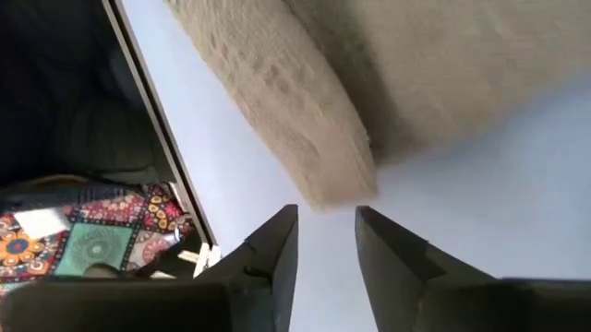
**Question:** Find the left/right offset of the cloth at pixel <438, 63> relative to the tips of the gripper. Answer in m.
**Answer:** right: 0.035

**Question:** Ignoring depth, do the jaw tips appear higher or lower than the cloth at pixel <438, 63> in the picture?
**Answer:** lower

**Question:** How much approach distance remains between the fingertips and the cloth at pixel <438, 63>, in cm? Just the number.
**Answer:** 0.6

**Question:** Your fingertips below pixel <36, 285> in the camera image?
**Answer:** no

